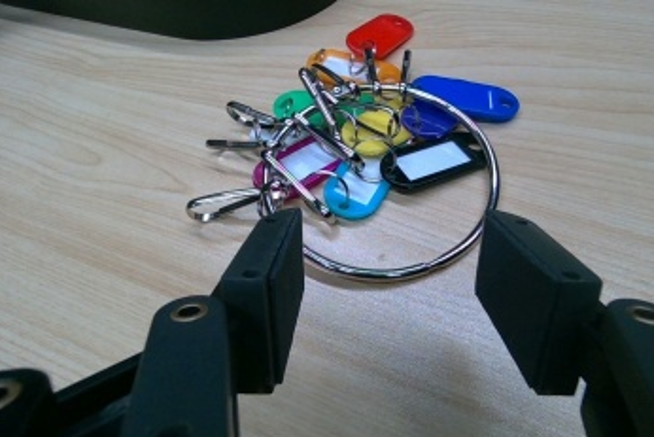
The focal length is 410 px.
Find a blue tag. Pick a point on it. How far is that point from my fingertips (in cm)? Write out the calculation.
Where the fingertips would meet: at (390, 250), depth ≈ 11.2 cm
Blue tag: at (484, 101), depth ≈ 17.6 cm
Forward = object depth − fingertip depth = 17.6 − 11.2 = 6.4 cm
Right of the fingertips ≈ 4.5 cm
Down from the fingertips ≈ -6.0 cm
Distance = √(forward² + right² + down²) = √(6.4² + 4.5² + (-6.0)²) = 9.9 cm
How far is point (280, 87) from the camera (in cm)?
20.1
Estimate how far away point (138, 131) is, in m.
0.190
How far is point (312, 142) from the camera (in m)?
0.170
